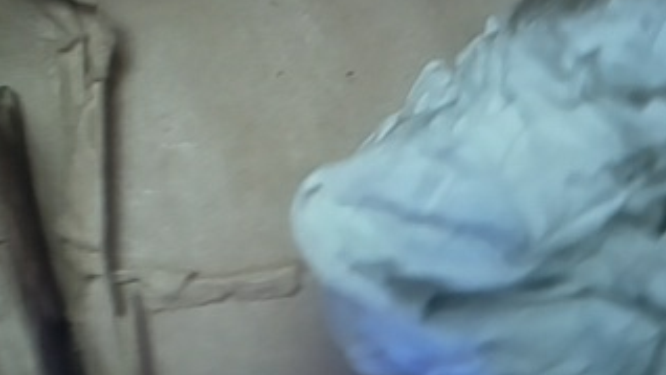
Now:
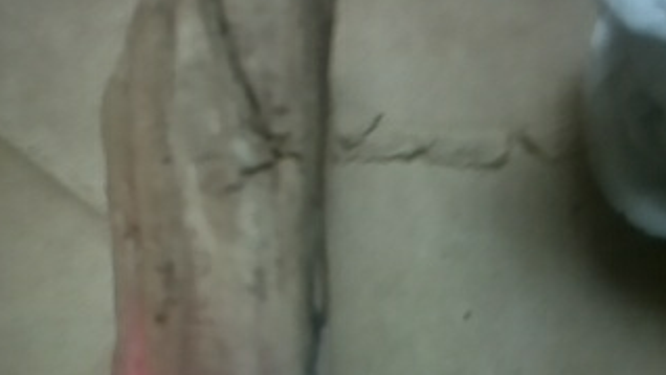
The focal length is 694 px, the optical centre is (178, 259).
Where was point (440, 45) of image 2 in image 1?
[239, 201]
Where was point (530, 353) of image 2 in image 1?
out of view
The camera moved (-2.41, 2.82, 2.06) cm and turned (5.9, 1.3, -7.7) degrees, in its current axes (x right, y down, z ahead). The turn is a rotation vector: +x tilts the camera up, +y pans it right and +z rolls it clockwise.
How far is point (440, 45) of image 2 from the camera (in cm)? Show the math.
In image 1: (239, 201)
Lens distortion: small
Without the rotation = (239, 201) rotated by (-5.9, -1.3, 7.7) degrees = (225, 280)
Shift in y = 280 - 45 = 235 px
Pixels from centre = 280 - 259 = 21 px
Depth = (focal length * move down - pixels from centre * move ahead) / shift = (694 * 2.82 - 21 * 2.06) / 235 = (1957.08 - 43.26) / 235 = 1913.82 / 235 = 8.1 cm
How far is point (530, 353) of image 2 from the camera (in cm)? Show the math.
In image 1: out of view, so can't triangulate
Depth: about 7.6 cm
